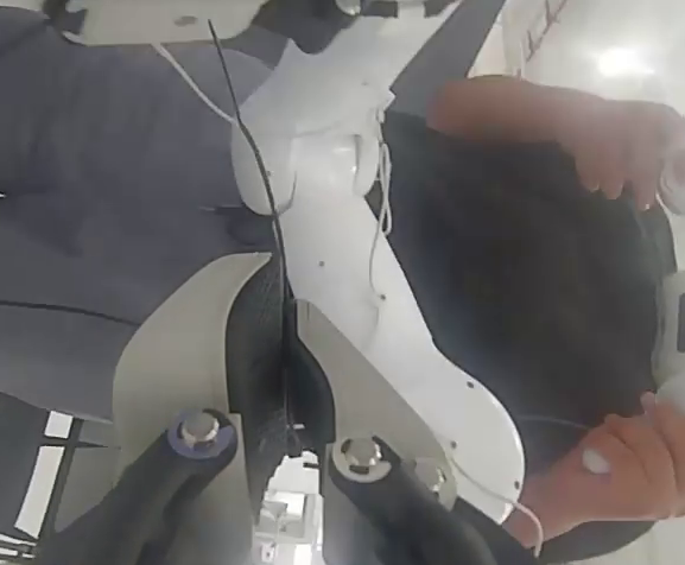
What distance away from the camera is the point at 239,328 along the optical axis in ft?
0.338

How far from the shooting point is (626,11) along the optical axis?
396.2 centimetres

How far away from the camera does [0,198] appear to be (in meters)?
0.523

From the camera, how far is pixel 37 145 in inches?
20.51

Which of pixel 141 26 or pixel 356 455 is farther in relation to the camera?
pixel 141 26

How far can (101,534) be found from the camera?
0.066 meters

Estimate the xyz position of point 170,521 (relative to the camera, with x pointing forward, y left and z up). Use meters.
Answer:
(0.071, 0.025, -0.034)

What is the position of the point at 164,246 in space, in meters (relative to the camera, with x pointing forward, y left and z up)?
(0.492, 0.174, 0.033)

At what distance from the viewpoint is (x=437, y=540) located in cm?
7.4

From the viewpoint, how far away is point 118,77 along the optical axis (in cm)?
52.9

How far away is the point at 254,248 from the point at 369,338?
159 millimetres

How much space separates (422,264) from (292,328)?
468 mm

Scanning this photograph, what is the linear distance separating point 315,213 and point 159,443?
0.340 meters

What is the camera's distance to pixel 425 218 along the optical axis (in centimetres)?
59.0

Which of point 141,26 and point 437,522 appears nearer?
point 437,522

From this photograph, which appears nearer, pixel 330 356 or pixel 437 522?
pixel 437 522

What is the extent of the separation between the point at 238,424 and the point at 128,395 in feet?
0.078
